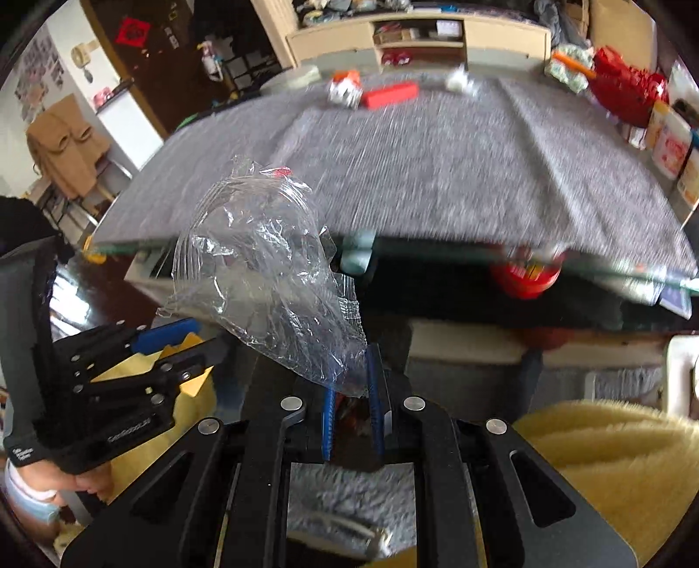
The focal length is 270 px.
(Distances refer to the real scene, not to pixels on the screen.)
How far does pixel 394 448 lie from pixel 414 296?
0.30m

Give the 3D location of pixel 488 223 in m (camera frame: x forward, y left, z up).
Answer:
(0.174, -0.102, 0.047)

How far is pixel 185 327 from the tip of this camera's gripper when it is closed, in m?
0.13

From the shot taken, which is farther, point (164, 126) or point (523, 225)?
point (164, 126)

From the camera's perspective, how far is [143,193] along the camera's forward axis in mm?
390

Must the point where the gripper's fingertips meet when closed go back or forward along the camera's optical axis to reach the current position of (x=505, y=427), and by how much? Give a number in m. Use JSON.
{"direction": "back", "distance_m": 0.068}

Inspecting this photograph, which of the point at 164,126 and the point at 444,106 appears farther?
the point at 164,126

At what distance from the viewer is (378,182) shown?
22.1 centimetres

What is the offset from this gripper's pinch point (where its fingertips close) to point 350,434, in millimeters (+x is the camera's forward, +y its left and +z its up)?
(141, 0, -128)

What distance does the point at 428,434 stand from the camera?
62mm

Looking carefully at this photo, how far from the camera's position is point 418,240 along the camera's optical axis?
0.18 meters

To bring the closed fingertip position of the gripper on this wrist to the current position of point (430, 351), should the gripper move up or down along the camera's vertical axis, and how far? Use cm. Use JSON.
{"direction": "down", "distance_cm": 8.0}

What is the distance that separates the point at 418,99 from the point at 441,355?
42.5 cm

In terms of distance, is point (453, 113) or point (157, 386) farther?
point (453, 113)

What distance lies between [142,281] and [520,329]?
74.8 cm

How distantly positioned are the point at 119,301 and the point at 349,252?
1.14 metres

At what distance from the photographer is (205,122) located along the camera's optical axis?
49.4 cm

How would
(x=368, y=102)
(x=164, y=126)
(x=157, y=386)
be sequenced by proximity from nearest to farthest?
1. (x=157, y=386)
2. (x=368, y=102)
3. (x=164, y=126)

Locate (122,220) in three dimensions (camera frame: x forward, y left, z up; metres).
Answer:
(0.368, 0.435, 0.129)

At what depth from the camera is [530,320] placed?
0.973ft

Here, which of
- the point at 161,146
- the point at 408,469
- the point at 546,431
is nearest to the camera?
the point at 546,431

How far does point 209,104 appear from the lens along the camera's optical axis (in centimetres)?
183.9

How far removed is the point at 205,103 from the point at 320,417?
9.157 ft

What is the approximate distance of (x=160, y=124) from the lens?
4.277 ft

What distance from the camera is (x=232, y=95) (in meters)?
1.69

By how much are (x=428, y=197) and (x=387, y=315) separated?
0.18 metres

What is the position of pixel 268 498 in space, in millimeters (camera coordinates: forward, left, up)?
(42, 17, -45)
